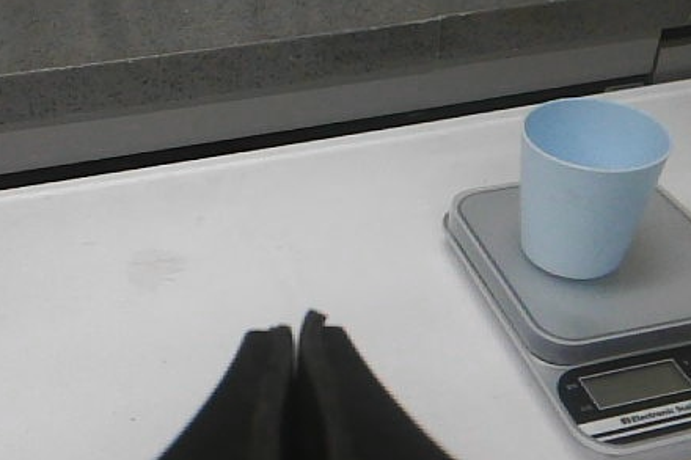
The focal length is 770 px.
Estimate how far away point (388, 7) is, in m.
0.637
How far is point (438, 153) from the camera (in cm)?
63.0
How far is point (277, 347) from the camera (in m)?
0.115
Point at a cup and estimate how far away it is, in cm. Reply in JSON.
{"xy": [594, 153], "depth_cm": 45.2}
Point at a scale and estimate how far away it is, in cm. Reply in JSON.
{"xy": [663, 352], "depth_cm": 41.8}
